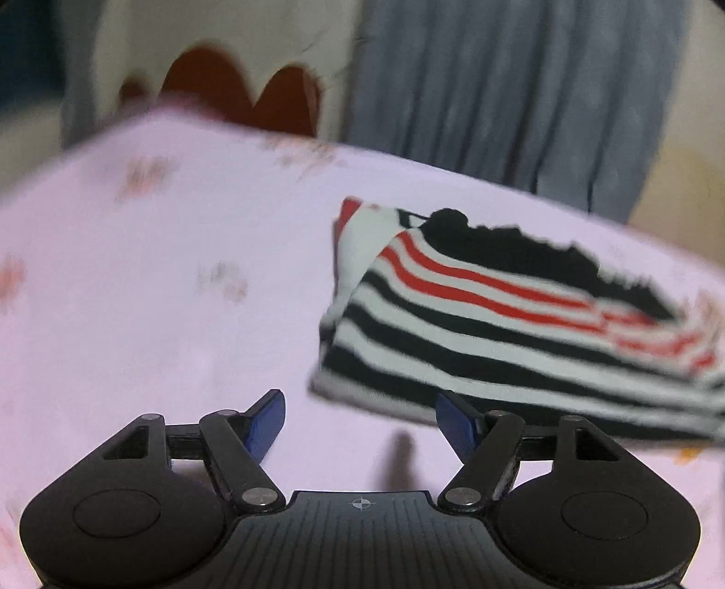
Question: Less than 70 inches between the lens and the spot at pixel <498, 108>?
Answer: Yes.

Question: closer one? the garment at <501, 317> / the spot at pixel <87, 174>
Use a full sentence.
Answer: For the garment at <501, 317> versus the spot at pixel <87, 174>, closer to the camera is the garment at <501, 317>.

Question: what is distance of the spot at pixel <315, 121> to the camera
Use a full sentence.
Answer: The depth of the spot at pixel <315, 121> is 59.3 inches.

